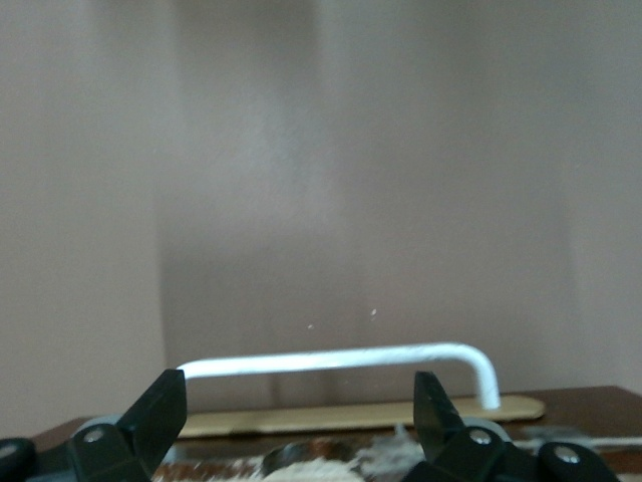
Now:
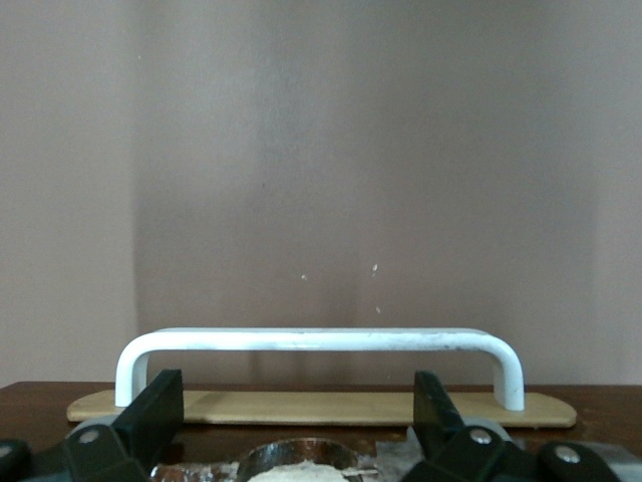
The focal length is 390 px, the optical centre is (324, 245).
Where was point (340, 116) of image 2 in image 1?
[337, 166]
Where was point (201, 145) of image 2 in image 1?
[215, 201]
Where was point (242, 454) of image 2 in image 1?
moved
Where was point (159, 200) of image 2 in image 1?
[181, 252]
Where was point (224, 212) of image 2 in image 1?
[239, 259]
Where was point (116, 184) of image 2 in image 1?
[143, 241]
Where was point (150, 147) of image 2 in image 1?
[171, 206]
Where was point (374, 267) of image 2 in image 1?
[380, 299]
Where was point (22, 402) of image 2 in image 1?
hidden
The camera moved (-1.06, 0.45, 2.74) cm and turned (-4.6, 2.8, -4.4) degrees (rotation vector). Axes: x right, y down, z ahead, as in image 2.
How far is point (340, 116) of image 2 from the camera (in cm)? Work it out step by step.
Match in image 1: (337, 166)
Lens distortion: small
With the camera's turn undone = (337, 166) rotated by (4.6, -2.8, 4.4) degrees = (325, 133)
Shift in y = 133 − 116 = 17 px
Pixels from centre = 133 − 245 = -112 px
Depth = (focal length × move down − pixels from centre × move ahead) ÷ shift = (390 × 0.45 − (-112) × 2.74) ÷ 17 = (175.5 − (-306.88)) ÷ 17 = 482.38 ÷ 17 = 28.4 cm
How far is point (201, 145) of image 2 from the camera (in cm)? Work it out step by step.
Match in image 1: (215, 201)
Lens distortion: small
With the camera's turn undone = (215, 201) rotated by (4.6, -2.8, 4.4) degrees = (198, 159)
Shift in y = 159 − 145 = 14 px
Pixels from centre = 159 − 245 = -86 px
Depth = (focal length × move down − pixels from centre × move ahead) ÷ shift = (390 × 0.45 − (-86) × 2.74) ÷ 14 = (175.5 − (-235.64)) ÷ 14 = 411.14 ÷ 14 = 29.4 cm
